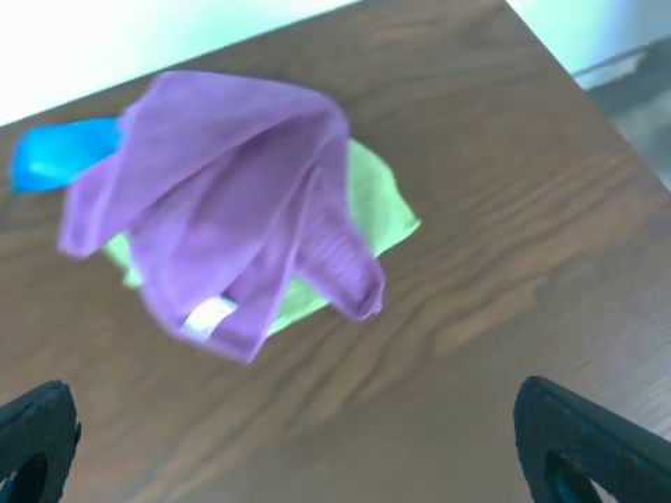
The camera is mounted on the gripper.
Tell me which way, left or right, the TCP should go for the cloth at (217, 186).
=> left
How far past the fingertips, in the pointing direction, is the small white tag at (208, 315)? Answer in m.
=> 0.201
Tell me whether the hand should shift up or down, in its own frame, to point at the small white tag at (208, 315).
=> down
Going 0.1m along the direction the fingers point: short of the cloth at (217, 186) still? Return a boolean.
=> True
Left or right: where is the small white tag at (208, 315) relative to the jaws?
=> left
